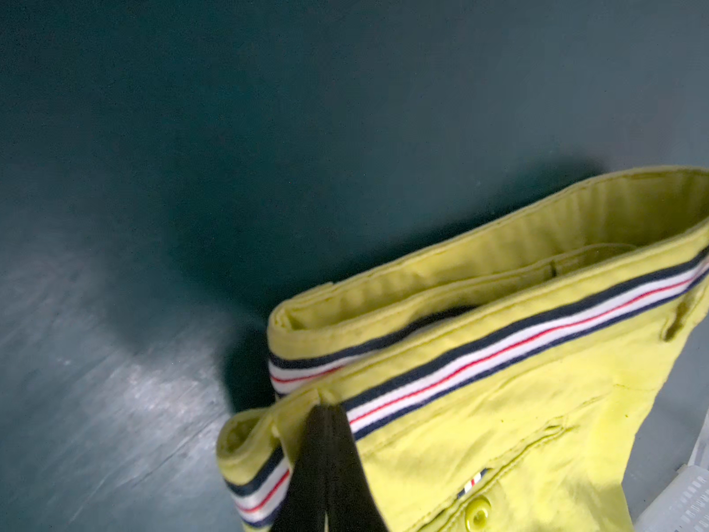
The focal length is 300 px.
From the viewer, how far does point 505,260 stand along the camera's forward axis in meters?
0.121

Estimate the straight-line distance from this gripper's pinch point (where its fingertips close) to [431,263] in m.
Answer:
0.062

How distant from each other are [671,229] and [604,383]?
0.305ft

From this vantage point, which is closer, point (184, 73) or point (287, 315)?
point (184, 73)

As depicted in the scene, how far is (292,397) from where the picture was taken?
8.2cm

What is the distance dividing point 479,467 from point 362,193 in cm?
15.1

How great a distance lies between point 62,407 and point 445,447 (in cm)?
13.9

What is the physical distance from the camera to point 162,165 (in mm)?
65

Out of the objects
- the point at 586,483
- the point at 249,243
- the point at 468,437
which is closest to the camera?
the point at 249,243

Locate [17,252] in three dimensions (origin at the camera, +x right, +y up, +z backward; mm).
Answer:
(-74, 3, -58)

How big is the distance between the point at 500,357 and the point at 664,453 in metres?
0.467

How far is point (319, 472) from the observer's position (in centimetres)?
6.9

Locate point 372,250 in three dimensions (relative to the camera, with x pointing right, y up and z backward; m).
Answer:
(0.006, 0.005, -0.101)

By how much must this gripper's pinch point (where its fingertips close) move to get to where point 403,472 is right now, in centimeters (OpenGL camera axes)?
(2.8, -3.1, -3.0)

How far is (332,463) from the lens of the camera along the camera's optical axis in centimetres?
7.2

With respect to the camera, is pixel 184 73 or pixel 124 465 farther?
pixel 124 465

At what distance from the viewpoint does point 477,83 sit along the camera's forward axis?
0.318 ft

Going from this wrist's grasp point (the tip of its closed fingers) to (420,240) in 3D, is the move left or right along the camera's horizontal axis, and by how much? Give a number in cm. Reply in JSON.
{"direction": "right", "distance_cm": 3.2}

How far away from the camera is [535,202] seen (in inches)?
4.90

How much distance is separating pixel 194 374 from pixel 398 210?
80mm

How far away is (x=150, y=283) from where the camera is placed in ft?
0.239

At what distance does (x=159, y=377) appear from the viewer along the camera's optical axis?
8.3 centimetres

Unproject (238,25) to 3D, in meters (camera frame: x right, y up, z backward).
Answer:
(-0.026, 0.050, -0.063)

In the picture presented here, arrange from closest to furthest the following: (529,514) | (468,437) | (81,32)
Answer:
(81,32)
(468,437)
(529,514)

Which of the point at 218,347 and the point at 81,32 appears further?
the point at 218,347

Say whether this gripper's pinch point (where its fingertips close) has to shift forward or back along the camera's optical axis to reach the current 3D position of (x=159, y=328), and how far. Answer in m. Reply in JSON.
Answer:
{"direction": "back", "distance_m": 0.018}

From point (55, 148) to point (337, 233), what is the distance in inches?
2.71
